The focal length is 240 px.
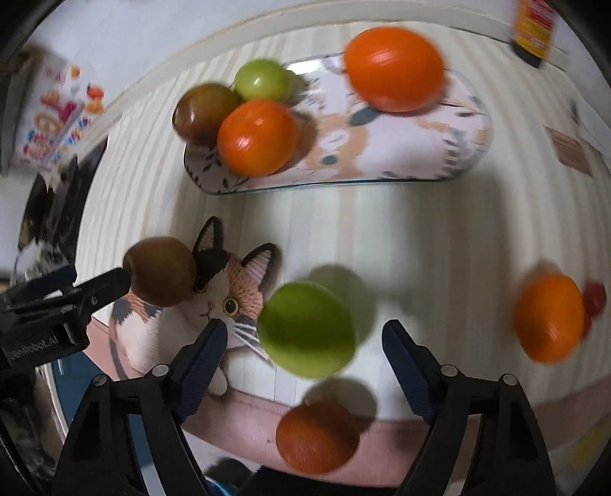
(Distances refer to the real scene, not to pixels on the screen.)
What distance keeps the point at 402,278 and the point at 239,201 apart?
147 mm

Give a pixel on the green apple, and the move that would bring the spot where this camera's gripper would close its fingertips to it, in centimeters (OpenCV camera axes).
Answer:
(307, 330), offset (0.1, 0.0, -1.2)

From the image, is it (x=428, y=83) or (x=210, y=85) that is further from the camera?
(x=210, y=85)

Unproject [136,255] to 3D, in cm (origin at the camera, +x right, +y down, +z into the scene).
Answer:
(-13.0, -0.3, 15.0)

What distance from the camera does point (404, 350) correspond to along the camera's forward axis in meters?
0.084

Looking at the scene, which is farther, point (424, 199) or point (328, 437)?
point (424, 199)

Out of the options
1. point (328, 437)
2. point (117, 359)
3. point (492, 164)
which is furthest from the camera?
point (117, 359)

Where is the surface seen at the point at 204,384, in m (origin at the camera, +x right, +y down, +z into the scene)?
(-0.041, 0.051, 0.081)

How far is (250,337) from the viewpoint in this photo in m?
0.177

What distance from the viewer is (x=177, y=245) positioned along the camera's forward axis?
177 mm

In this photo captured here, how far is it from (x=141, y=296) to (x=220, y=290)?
0.231ft

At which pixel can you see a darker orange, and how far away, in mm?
(317, 437), 106 mm

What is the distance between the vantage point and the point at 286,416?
4.89 inches

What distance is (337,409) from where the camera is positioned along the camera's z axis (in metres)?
0.126

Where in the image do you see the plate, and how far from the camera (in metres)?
(401, 153), 0.154 metres

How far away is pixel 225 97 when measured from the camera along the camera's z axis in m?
0.154

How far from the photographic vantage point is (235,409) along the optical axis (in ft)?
0.560

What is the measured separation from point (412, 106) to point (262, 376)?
23.5 centimetres

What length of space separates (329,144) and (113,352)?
1.229 ft

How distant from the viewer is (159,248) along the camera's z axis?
16.1 centimetres
